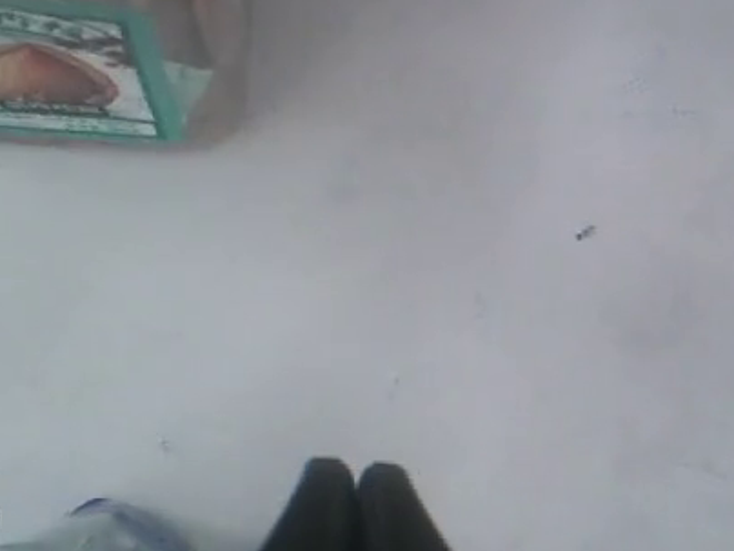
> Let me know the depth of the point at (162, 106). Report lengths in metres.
0.226m.
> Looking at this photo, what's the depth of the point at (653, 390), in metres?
0.279m, roughly.
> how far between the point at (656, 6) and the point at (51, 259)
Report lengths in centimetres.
Around 20.9cm, point to point.
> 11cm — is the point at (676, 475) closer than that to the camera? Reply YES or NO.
NO.
